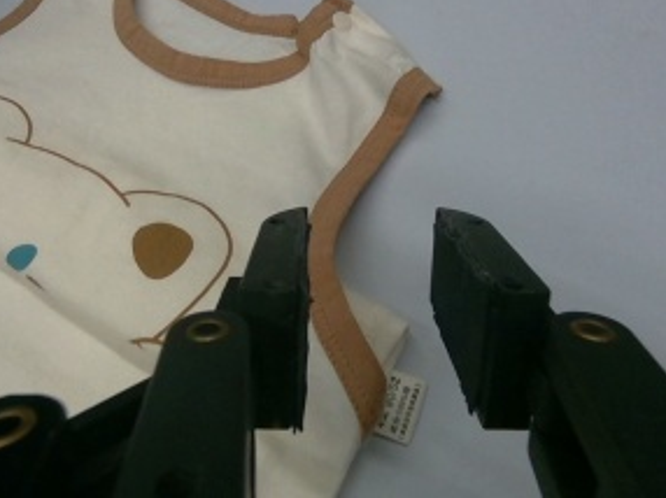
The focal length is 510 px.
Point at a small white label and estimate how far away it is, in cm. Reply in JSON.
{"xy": [399, 406], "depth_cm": 15.6}
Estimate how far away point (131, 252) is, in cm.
18.7
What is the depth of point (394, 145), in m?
0.20
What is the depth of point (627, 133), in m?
0.19
